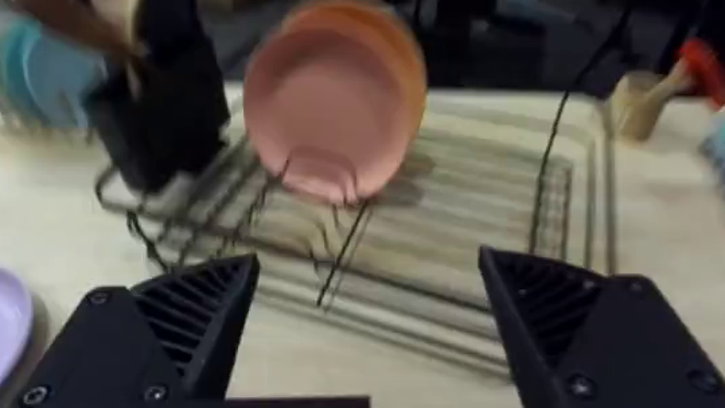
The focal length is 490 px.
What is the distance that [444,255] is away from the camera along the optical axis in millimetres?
472

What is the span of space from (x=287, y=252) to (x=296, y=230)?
3.3 cm

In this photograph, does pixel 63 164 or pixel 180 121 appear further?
pixel 63 164

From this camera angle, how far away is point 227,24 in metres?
3.133

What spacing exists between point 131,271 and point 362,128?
25.9 centimetres

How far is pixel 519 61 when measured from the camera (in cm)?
272.4

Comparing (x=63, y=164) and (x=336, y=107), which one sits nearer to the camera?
(x=336, y=107)

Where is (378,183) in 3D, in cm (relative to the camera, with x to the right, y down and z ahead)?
(1.6, -2.0, 49.3)

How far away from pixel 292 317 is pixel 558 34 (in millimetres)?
3049

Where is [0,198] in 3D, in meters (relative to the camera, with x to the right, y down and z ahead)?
(-0.391, -0.006, 0.530)

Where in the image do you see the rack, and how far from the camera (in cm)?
(466, 208), 52.0 cm

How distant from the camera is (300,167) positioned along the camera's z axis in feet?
1.718

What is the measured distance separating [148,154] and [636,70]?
2654 millimetres

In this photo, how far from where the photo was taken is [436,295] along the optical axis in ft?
1.429

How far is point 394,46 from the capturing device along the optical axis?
0.477 meters

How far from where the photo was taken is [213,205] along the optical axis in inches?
20.55

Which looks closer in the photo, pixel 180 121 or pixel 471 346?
pixel 471 346

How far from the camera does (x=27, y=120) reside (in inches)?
23.27
